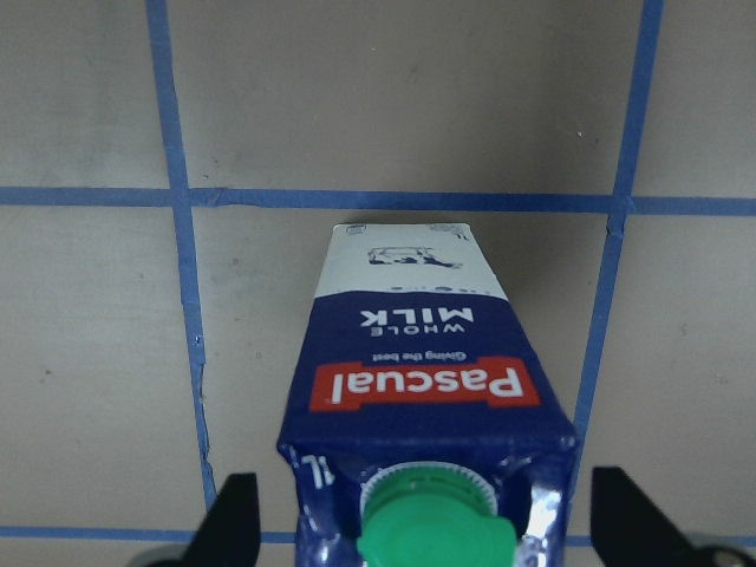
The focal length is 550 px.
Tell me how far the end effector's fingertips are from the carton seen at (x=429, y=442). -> The gap is 4.0 cm.
